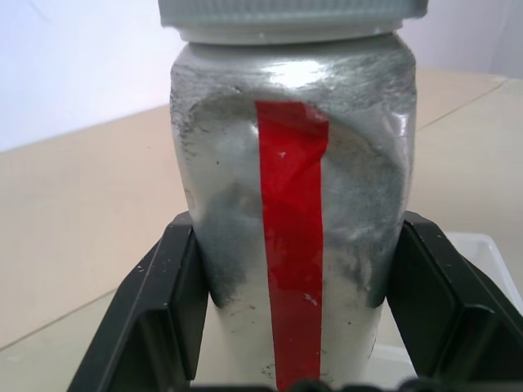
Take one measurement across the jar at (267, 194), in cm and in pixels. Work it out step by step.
Actual size ≈ 4.7 cm
Edges: (185, 194), (407, 194)
Apparent size = 407 − 185 = 222 px
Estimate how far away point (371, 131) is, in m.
0.058
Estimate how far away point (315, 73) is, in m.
0.056
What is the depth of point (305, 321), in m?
0.075
